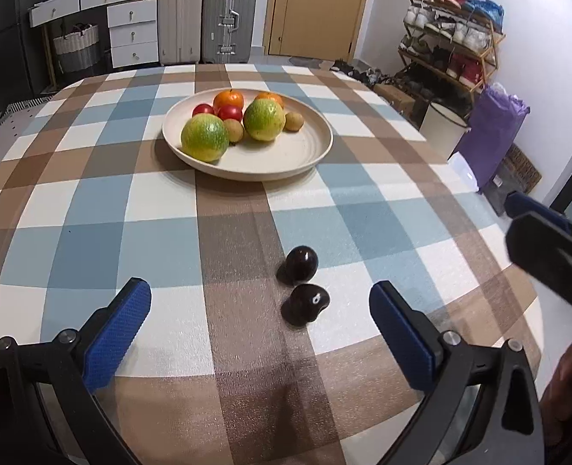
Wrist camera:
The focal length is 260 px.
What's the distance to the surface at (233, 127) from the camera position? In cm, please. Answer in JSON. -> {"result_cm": 26.5}
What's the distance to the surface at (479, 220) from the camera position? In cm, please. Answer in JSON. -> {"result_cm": 29.5}
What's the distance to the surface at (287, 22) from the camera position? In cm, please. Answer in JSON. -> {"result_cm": 178.2}
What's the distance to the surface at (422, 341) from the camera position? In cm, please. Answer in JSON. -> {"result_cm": 7.1}
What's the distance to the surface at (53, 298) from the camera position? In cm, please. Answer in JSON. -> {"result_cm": 13.7}
